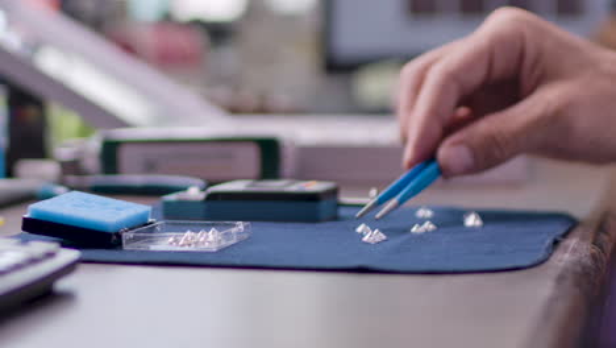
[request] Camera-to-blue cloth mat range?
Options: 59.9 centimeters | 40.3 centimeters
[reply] 59.9 centimeters
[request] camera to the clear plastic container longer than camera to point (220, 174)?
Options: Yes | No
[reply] No
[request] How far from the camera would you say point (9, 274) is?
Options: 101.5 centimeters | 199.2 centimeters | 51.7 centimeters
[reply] 51.7 centimeters
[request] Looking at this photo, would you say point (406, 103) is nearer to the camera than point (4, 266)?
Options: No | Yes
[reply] No
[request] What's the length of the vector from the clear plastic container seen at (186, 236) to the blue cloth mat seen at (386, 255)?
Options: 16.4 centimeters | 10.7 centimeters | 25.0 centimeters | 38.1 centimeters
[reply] 10.7 centimeters
